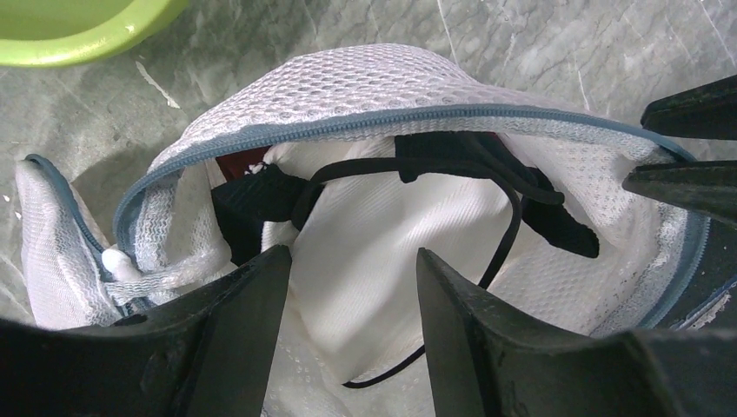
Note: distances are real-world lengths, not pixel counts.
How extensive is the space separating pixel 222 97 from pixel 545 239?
0.181 m

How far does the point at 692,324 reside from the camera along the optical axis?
288 mm

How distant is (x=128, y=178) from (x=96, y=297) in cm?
10.0

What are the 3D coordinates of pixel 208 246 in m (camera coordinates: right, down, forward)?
(-0.058, 0.013, 0.135)

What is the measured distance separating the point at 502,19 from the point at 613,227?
14.4 cm

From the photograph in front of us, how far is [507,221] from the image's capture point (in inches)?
6.50

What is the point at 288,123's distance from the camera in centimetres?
9.9

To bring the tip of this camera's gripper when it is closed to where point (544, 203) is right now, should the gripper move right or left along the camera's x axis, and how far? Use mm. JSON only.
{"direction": "right", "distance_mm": 77}

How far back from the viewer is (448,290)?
0.320 feet

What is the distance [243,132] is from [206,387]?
6.2cm

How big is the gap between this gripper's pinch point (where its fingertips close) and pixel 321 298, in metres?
0.033

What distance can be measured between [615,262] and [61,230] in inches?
8.70

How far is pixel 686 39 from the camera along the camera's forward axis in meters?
0.239

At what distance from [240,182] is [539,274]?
0.141m

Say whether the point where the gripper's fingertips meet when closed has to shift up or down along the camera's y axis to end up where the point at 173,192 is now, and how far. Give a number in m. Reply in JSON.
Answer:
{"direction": "up", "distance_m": 0.023}

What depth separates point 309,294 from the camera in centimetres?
16.8

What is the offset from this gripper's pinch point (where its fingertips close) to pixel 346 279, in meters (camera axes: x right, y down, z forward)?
(-0.003, 0.013, 0.018)

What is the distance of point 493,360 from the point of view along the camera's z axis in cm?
6.0

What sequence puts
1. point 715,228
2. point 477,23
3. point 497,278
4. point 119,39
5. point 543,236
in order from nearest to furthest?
point 119,39 < point 543,236 < point 497,278 < point 477,23 < point 715,228

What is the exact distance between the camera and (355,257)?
0.537 feet

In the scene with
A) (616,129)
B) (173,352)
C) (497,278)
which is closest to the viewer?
(173,352)

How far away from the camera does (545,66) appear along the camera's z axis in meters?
0.230

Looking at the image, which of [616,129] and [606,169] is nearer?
[616,129]

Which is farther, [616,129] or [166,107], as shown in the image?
[166,107]

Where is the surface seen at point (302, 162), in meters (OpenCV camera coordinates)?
(-0.024, -0.018, 0.137)

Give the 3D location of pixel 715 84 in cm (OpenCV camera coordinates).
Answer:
(10.1, -3.7, 10.8)
